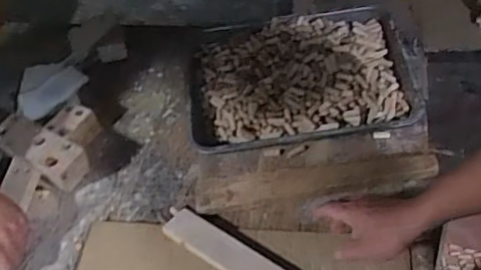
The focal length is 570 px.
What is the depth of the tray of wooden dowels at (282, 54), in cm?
97.4
